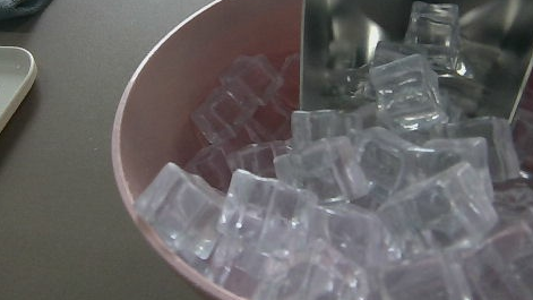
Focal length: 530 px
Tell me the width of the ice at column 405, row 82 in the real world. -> 2.4 cm
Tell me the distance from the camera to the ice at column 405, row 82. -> 21.0 cm
